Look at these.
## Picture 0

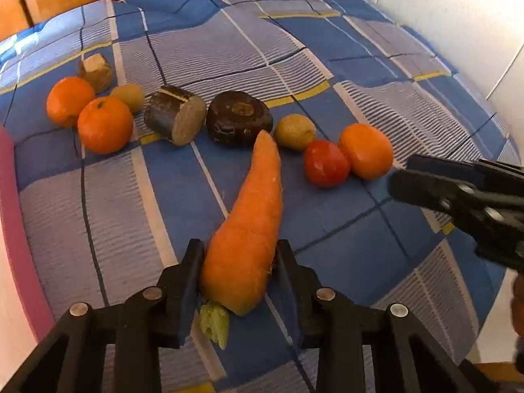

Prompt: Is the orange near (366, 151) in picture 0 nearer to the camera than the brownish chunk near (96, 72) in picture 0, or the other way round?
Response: Between the brownish chunk near (96, 72) in picture 0 and the orange near (366, 151) in picture 0, the one more in the foreground is the orange.

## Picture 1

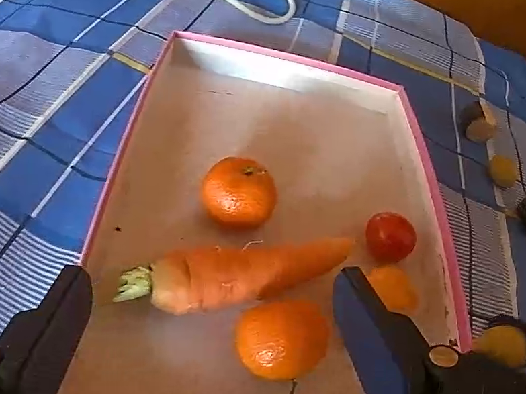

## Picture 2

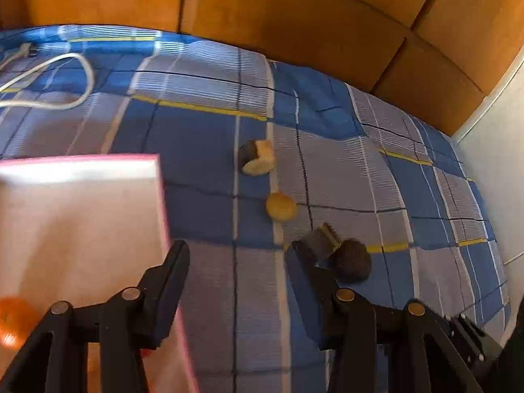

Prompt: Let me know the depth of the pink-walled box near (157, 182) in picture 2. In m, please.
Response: The camera is separated from the pink-walled box near (157, 182) in picture 2 by 0.183 m.

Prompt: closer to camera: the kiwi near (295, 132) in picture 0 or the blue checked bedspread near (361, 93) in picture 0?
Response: In the comparison between the kiwi near (295, 132) in picture 0 and the blue checked bedspread near (361, 93) in picture 0, the closer to the camera is the kiwi.

